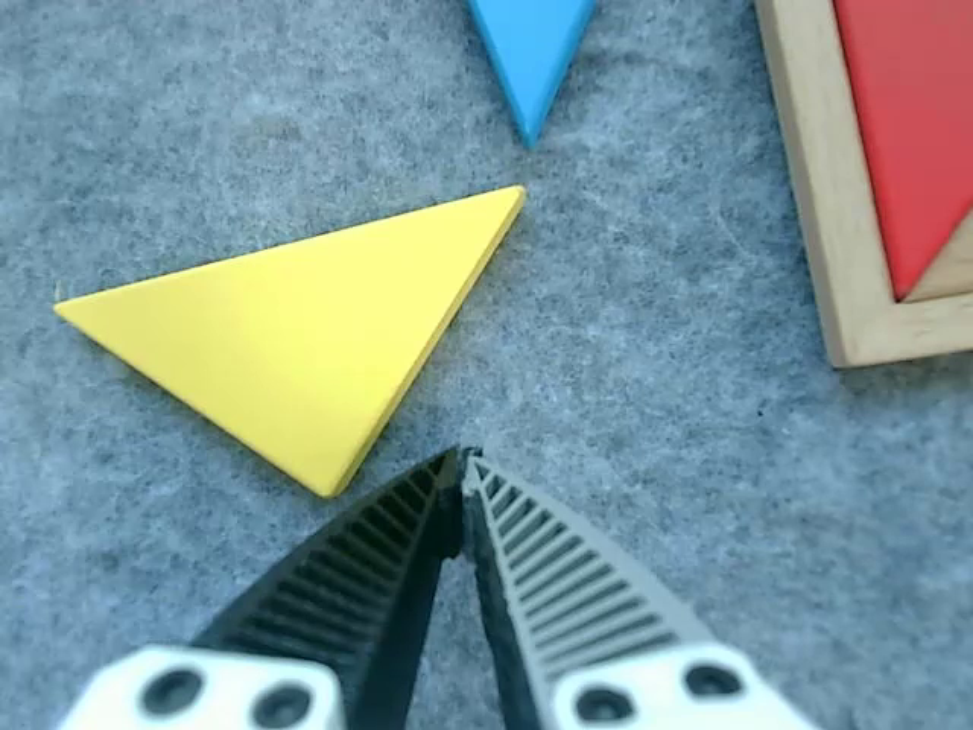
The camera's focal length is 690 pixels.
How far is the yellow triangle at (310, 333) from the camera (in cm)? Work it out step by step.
True span ≈ 4.4 cm
Edge pixels: (288, 245), (348, 479)
Apparent span = √((348 − 288)² + (479 − 245)²) = 242 px
Distance from the camera = focal length × true span / apparent span = 690 × 4.4 / 242 = 12.5 cm
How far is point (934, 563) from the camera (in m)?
0.120
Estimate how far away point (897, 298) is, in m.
0.114
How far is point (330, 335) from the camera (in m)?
0.124
